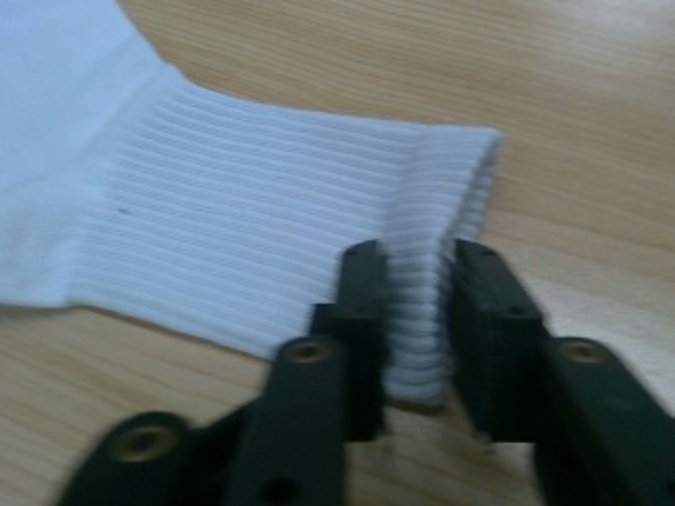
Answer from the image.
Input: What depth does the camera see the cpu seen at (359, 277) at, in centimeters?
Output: not in the image
